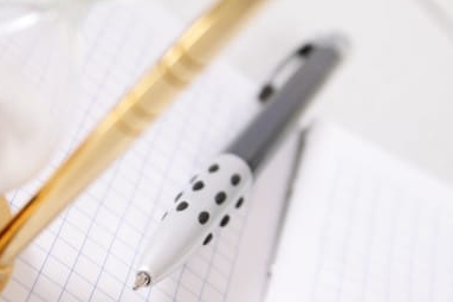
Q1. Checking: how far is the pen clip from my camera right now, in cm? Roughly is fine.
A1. 45

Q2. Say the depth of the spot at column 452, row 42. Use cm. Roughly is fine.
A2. 51

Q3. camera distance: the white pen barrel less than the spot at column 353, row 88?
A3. yes

